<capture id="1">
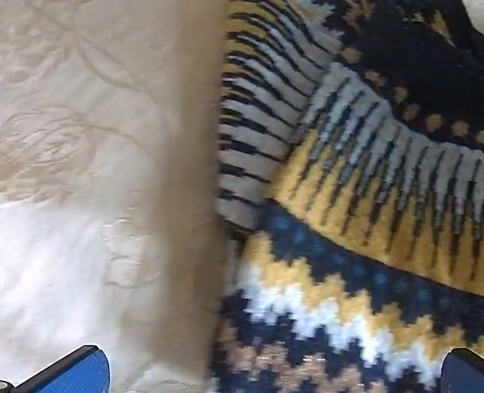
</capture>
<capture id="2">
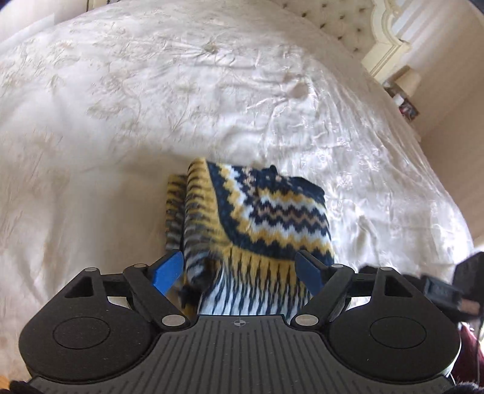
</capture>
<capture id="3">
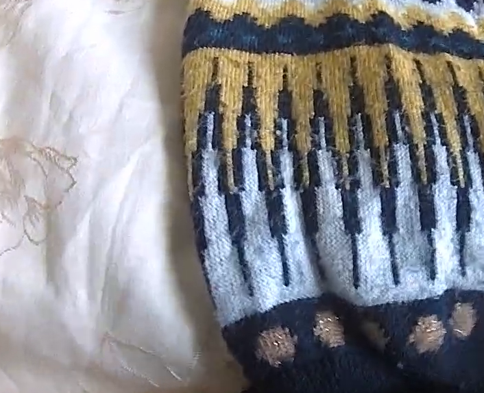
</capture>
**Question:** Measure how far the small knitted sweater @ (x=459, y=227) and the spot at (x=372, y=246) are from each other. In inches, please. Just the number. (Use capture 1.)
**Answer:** 2.1

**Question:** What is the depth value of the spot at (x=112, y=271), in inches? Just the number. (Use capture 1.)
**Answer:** 8.3

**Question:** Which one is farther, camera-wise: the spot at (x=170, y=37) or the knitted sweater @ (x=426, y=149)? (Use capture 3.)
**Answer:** spot at (x=170, y=37)

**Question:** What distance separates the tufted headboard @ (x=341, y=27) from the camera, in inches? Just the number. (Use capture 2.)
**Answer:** 45.2

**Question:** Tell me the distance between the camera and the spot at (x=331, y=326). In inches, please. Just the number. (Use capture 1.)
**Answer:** 8.2

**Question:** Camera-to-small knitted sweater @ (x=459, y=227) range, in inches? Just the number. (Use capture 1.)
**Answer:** 9.8

